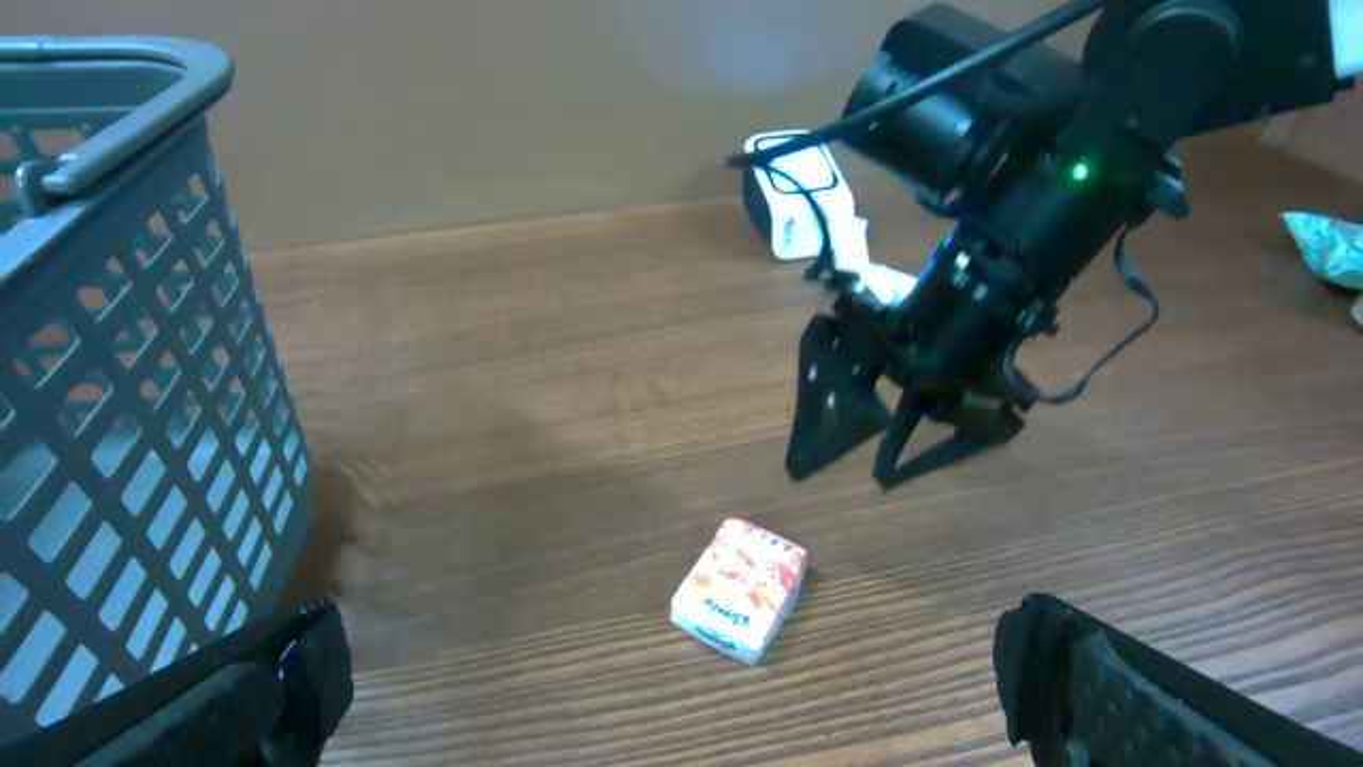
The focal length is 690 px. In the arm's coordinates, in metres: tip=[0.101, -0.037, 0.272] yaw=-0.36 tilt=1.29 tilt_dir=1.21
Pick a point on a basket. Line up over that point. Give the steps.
Basket: at (154, 448)
Going straight down, the gripper lands: below the image
Error right in the image ≈ -0.214 m
Error up in the image ≈ 0.138 m
Image right, in the arm's axes = (cos(yaw), sin(yaw)) = (cos(-0.36), sin(-0.36)) = (0.936, -0.352)
Image up, in the arm's axes = (-sin(yaw), cos(yaw)) = (0.352, 0.936)
Move = error right × image right + error up × image up = -0.214 × (0.936, -0.352) + 0.138 × (0.352, 0.936) = (-0.152, 0.204) m
Goal = tip + move = (0.101, -0.037) + (-0.152, 0.204) = (-0.051, 0.167) m
Length of the move = √((-0.152)² + 0.204²) = 0.254 m
Lined up to begin with (within 0.02 m)? 0.254 ≥ 0.02, so no
